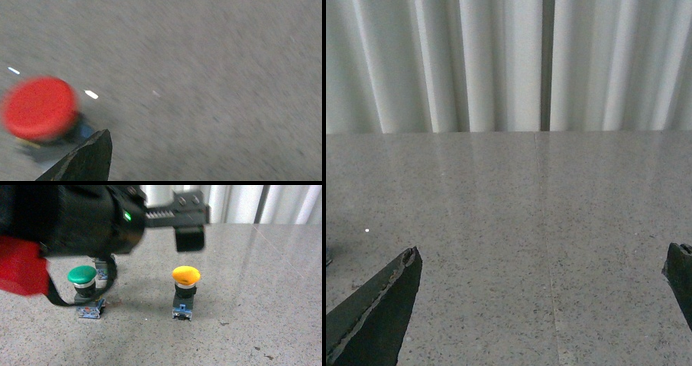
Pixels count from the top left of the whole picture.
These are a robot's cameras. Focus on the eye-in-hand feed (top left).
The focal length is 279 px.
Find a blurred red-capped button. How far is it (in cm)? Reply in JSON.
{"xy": [38, 108], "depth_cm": 14.7}
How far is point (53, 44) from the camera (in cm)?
26.9
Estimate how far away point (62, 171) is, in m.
0.074
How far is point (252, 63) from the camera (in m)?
0.293
